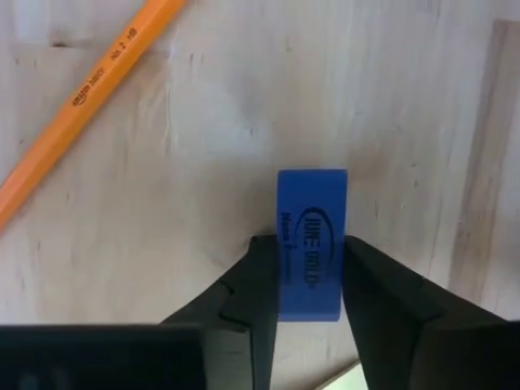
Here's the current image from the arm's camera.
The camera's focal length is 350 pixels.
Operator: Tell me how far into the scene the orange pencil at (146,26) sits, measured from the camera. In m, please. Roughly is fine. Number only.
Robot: 0.09
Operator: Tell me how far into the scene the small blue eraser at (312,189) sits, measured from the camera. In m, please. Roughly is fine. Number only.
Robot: 0.09
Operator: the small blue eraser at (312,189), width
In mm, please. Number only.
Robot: 17
